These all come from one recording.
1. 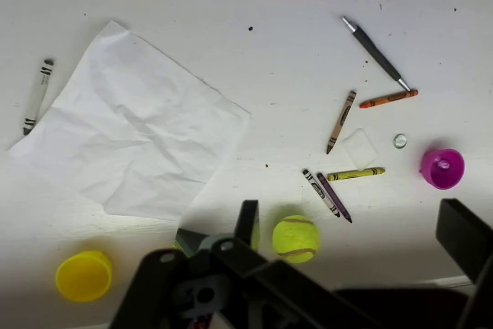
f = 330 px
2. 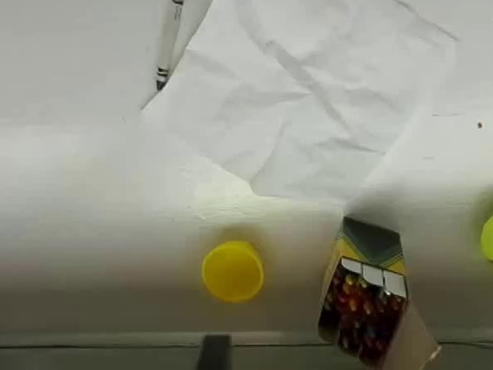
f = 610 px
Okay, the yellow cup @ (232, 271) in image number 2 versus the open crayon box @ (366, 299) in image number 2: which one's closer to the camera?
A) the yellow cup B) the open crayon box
B
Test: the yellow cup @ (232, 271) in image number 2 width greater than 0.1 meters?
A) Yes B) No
B
